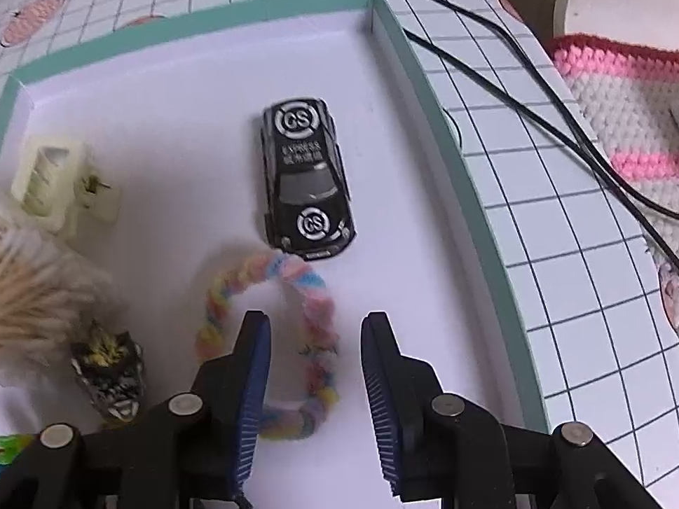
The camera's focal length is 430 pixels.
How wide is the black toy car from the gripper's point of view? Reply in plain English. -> Measured across, the black toy car comes to 3.1 cm.
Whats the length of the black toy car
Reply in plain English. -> From one end to the other, the black toy car is roughly 6.6 cm.
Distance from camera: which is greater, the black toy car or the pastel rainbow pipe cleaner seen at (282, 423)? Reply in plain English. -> Between the black toy car and the pastel rainbow pipe cleaner seen at (282, 423), the more distant from the lens is the black toy car.
